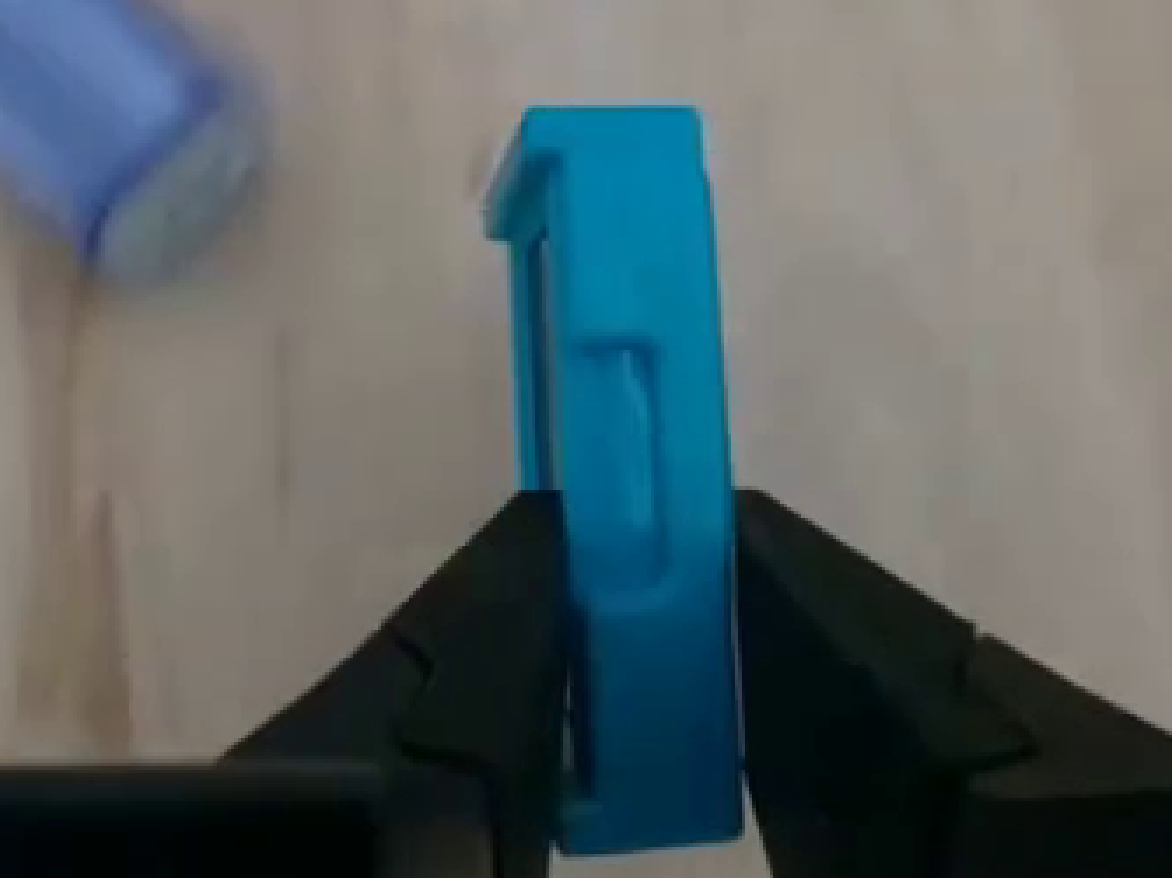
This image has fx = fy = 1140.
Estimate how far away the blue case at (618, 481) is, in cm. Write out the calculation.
True span ≈ 6.1 cm
Edges: (591, 109), (646, 848)
Apparent span = √((646 − 591)² + (848 − 109)²) = 741 px
Distance from the camera = focal length × true span ÷ apparent span = 1140 × 6.1 ÷ 741 = 9.4 cm
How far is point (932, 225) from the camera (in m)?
0.156
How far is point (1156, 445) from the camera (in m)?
0.152
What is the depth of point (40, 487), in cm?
14.3
